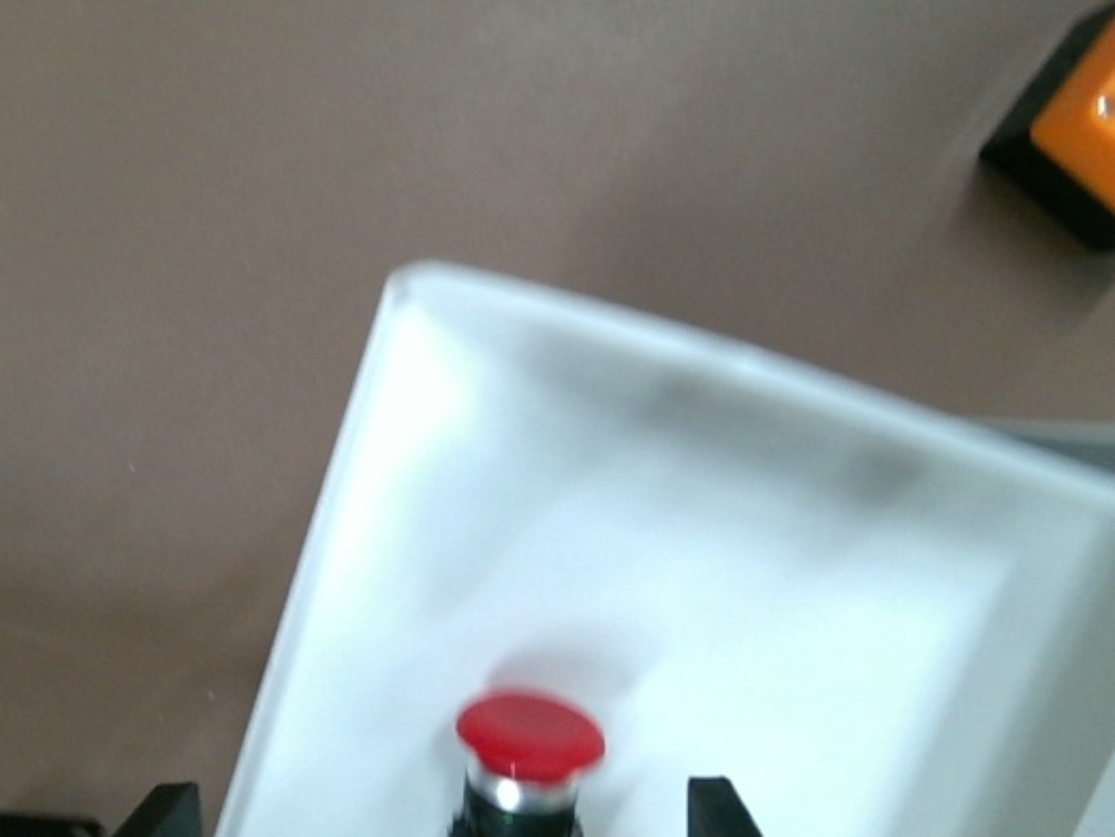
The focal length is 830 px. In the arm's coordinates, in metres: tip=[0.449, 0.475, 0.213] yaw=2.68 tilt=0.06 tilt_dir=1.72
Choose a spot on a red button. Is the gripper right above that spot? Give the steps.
Red button: at (524, 735)
Where the gripper would land: (448, 681)
Gap right in the picture ≈ 0.019 m
Gap up in the picture ≈ -0.006 m
Picture right, in the arm's axes = (cos(yaw), sin(yaw)) = (cos(2.68), sin(2.68)) = (-0.895, 0.445)
Picture up, in the arm's axes = (-sin(yaw), cos(yaw)) = (-0.445, -0.895)
Move = gap right × picture right + gap up × picture up = 0.019 × (-0.895, 0.445) + (-0.006) × (-0.445, -0.895) = (-0.014, 0.014) m
Goal = tip + move = (0.449, 0.475) + (-0.014, 0.014) = (0.435, 0.489) m
Distance to move = √((-0.014)² + 0.014²) = 0.01980 m
Lined up (within 0.02 m)? 0.01980 < 0.02, so yes
